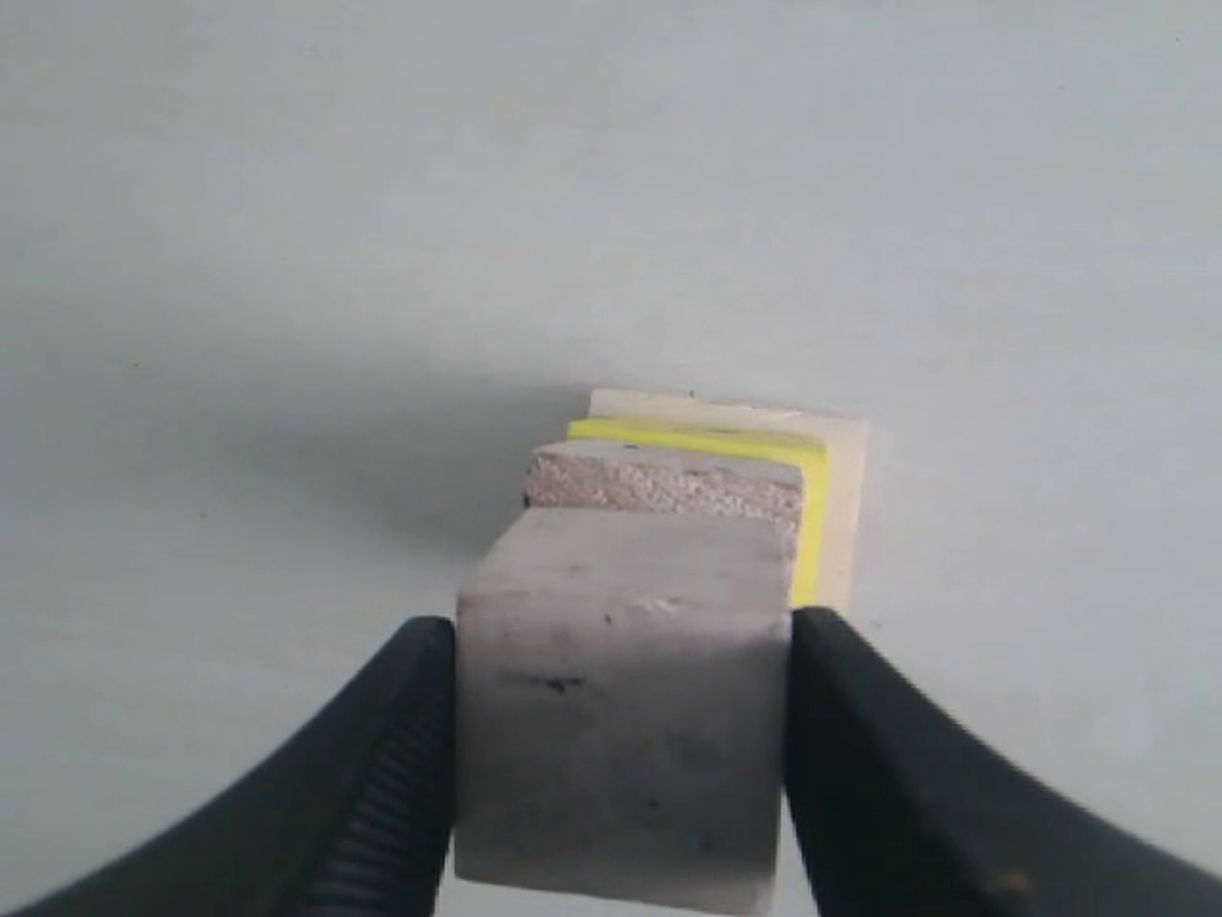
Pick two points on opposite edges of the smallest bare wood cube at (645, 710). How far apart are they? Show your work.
Physical size ~ 3.7 cm
Edge pixels: (459, 701), (783, 718)
Apparent size = sqrt((783 - 459)**2 + (718 - 701)**2) = 324 px
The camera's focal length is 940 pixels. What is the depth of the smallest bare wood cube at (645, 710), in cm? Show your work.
Depth = focal length * physical size / apparent size = 940 * 3.7 / 324 = 10.7 cm
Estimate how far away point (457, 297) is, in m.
0.375
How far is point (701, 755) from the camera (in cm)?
8.1
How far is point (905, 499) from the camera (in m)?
0.337
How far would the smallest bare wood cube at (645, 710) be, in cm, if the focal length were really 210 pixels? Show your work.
Depth = focal length * physical size / apparent size = 210 * 3.7 / 324 = 2.4 cm
